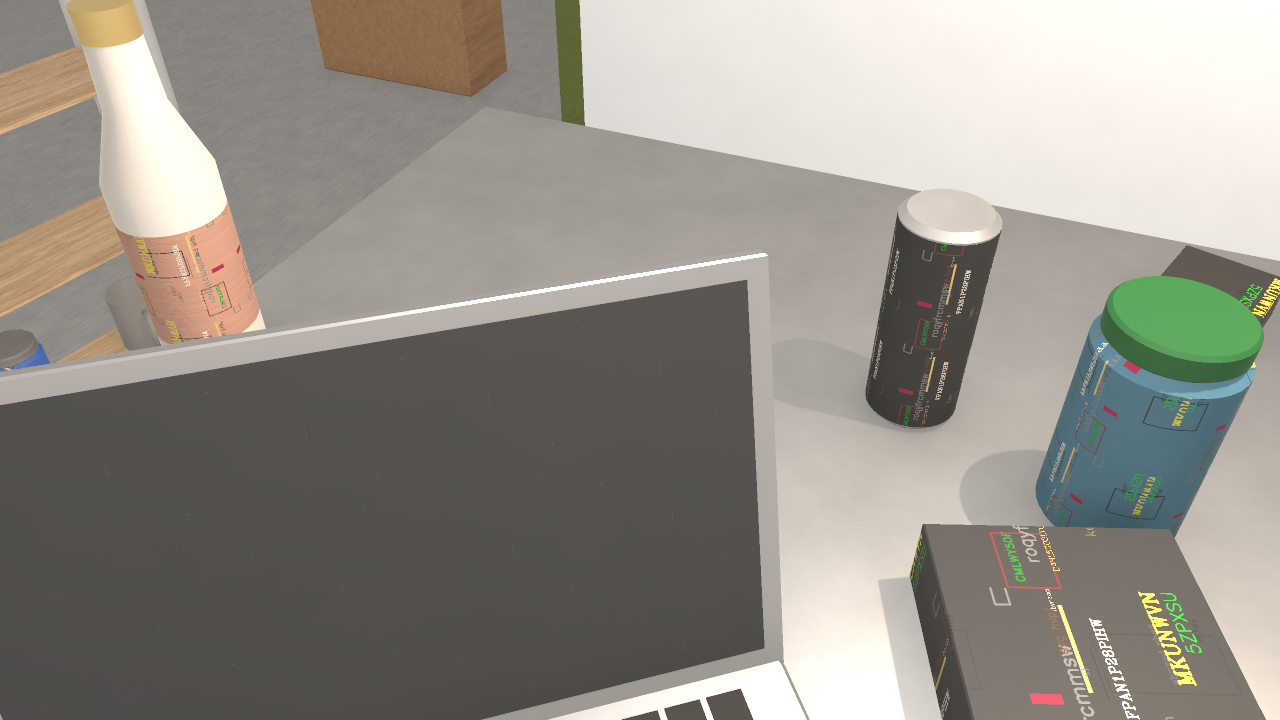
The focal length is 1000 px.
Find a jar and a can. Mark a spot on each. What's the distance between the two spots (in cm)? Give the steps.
Jar: pixel (1148, 405), depth ≈ 44.5 cm
Can: pixel (931, 305), depth ≈ 52.4 cm
Gap in the image plane ≈ 8.9 cm
Depth gap = 52.4 − 44.5 = 7.9 cm
Total distance = √(gap in the image plane² + depth gap²) = √(8.9² + 7.9²) = 11.9 cm
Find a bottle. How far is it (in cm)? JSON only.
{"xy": [162, 187], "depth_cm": 52.2}
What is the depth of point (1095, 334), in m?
0.468
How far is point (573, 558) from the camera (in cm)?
40.0
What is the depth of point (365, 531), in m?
0.372
